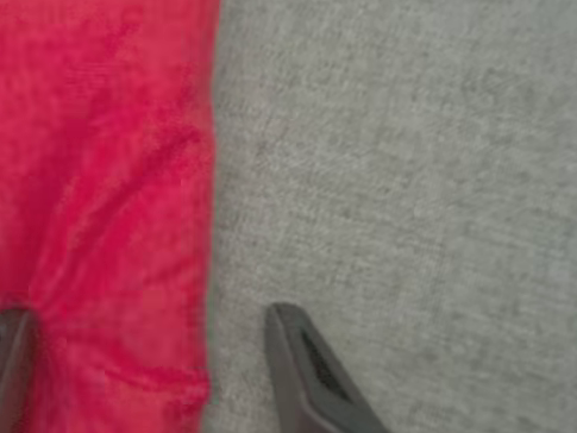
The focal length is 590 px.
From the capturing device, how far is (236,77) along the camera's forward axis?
0.400 ft

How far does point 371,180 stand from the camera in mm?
113

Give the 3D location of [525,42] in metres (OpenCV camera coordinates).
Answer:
(0.042, -0.032, 0.124)

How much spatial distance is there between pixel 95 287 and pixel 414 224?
5.6 cm

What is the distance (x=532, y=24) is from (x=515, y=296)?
5.3cm

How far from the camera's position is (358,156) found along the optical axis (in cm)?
11.5

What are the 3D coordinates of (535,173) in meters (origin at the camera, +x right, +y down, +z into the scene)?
(0.041, -0.007, 0.113)

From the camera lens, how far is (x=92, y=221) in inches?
3.86

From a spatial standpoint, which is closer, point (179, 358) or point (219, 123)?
point (179, 358)

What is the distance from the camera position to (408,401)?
9.9cm

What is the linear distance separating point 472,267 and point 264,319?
0.116 feet

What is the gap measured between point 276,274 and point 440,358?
0.030 metres

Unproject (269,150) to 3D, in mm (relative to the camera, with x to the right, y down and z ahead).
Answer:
(-4, -12, 116)

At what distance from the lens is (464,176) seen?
0.371 ft

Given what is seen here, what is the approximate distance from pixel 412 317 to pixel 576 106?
0.158ft

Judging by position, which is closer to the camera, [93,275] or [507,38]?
[93,275]

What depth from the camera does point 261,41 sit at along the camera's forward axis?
12.5 cm

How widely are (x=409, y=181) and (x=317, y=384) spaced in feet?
0.143

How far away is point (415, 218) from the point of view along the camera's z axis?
0.361 feet

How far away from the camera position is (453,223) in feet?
0.360
